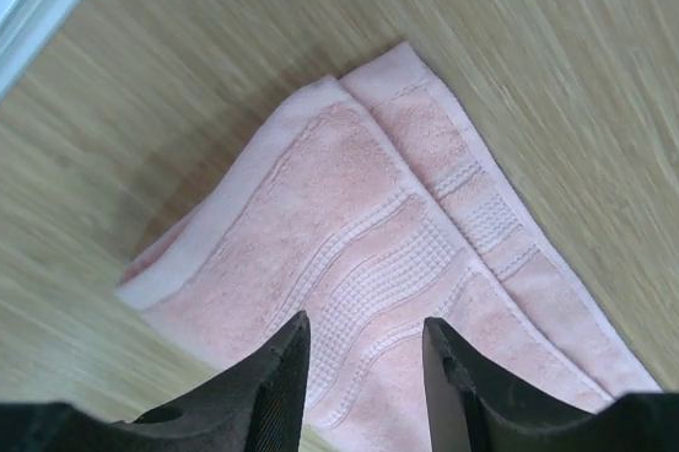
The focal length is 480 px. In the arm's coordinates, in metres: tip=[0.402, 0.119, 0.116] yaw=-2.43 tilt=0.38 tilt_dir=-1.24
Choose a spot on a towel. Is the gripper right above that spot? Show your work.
Towel: at (350, 216)
Spot straight below the gripper: (341, 201)
Error right in the picture ≈ 0.004 m
Error up in the picture ≈ -0.009 m
Picture right, in the arm's axes = (cos(yaw), sin(yaw)) = (cos(-2.43), sin(-2.43)) = (-0.757, -0.653)
Picture up, in the arm's axes = (-sin(yaw), cos(yaw)) = (0.653, -0.757)
Move = error right × picture right + error up × picture up = 0.004 × (-0.757, -0.653) + (-0.009) × (0.653, -0.757) = (-0.009, 0.004) m
Target = tip + move = (0.402, 0.119) + (-0.009, 0.004) = (0.393, 0.123) m
Length of the move = √((-0.009)² + 0.004²) = 0.010 m
Lined up (within 0.02 m)? 0.010 < 0.02, so yes
